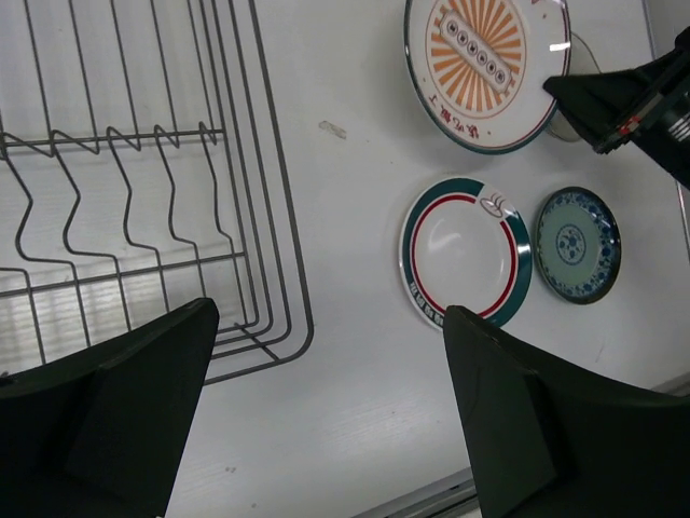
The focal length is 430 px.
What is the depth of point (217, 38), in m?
0.396
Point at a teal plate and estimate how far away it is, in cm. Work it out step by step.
Position in the image: (578, 236)
Edge pixels: (578, 187), (578, 303)
Apparent span = 303 - 187 = 116 px
Actual span ≈ 15.1 cm
Depth = focal length × actual span / apparent span = 430 × 15.1 / 116 = 56.0 cm
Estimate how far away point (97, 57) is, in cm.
35.4
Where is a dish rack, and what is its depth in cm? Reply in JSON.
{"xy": [147, 199], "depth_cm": 36.1}
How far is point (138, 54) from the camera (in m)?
0.367
